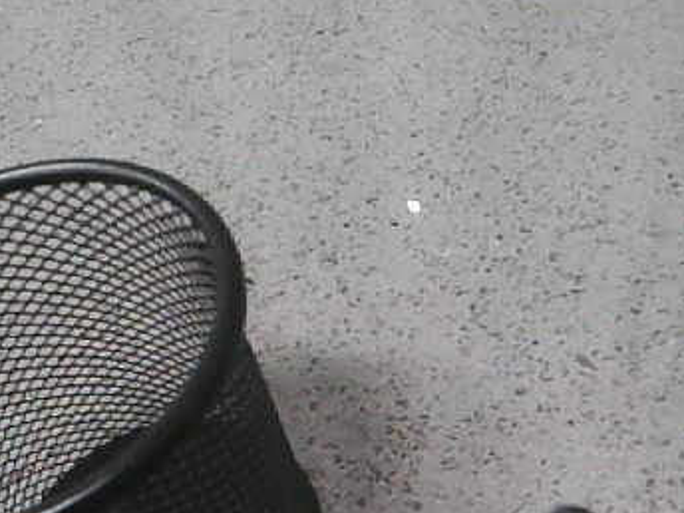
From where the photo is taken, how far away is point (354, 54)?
38.1cm

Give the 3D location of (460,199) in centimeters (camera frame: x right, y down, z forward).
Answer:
(3.8, -1.8, 31.7)

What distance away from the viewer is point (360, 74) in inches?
14.66

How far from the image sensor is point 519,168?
322 mm

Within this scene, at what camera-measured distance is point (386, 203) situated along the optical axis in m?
0.321

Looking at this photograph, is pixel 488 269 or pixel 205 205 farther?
pixel 488 269

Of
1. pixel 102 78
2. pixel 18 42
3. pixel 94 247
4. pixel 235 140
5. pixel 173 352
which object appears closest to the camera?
pixel 94 247

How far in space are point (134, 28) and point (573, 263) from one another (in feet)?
0.745

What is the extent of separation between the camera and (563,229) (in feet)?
0.983

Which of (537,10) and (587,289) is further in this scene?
(537,10)

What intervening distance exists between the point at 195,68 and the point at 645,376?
0.221 meters

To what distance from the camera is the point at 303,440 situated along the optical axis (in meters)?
0.263

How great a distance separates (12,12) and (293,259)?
220mm

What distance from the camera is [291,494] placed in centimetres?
21.9

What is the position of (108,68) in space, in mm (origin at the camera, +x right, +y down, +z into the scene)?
(-95, -76, 404)

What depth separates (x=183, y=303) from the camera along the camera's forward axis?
226 mm

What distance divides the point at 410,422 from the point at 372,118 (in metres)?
0.132

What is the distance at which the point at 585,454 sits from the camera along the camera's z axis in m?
0.245

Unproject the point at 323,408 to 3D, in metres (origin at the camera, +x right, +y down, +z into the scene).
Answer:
(-0.005, 0.042, 0.269)

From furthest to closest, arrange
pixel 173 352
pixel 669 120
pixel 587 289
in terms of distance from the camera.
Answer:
pixel 669 120 → pixel 587 289 → pixel 173 352

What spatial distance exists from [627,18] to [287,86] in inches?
5.01

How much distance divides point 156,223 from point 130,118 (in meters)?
0.184

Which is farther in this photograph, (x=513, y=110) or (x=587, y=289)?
(x=513, y=110)
